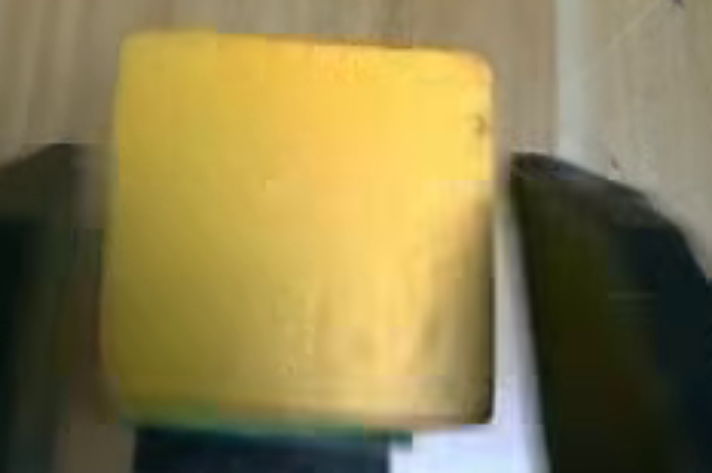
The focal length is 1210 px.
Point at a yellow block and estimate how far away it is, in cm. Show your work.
Position in the image: (300, 184)
Edges: (294, 424), (303, 39)
Size in pixels = √((303 − 294)² + (424 − 39)²) = 385 px
True size ≈ 3.7 cm
Distance from the camera = focal length × true size ÷ size in pixels = 1210 × 3.7 ÷ 385 = 11.6 cm
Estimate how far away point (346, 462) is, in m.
0.236
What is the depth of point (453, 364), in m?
0.114
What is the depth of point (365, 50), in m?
0.119
